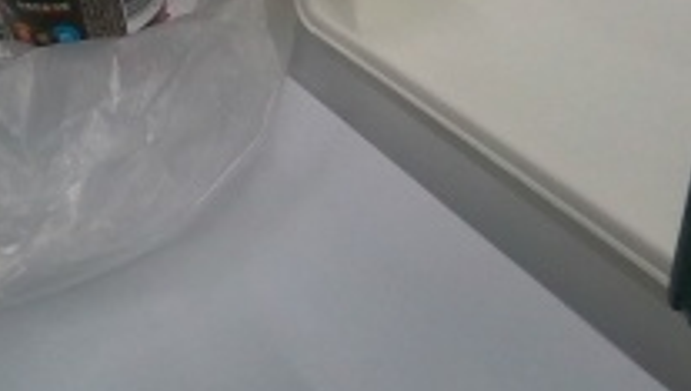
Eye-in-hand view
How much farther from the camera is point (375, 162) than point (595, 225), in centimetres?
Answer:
4.2 cm.
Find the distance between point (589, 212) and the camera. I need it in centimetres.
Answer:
19.0 cm.
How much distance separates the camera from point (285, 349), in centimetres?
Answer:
19.1 cm.
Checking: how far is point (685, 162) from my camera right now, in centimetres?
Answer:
23.3 cm.
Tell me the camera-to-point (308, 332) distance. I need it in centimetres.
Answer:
19.4 cm.
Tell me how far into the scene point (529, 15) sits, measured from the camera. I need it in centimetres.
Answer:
28.2 cm.
